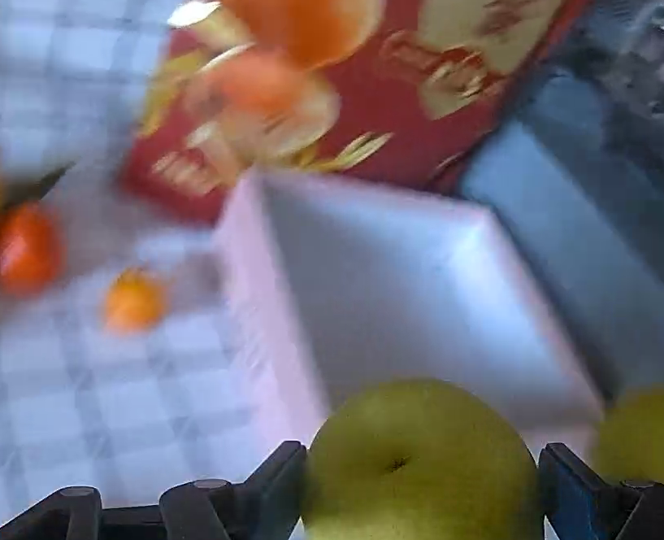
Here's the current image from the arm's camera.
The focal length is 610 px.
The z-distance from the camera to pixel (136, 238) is 38.1 centimeters.
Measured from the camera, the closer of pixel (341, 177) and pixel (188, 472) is pixel (188, 472).
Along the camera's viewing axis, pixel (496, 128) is 49.1 centimeters out.
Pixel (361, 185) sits 41.3 centimeters from the camera.
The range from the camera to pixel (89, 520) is 8.1 centimeters.
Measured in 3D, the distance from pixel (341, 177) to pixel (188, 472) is 21.4 centimeters.
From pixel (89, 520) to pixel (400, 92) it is 33.6 centimeters.
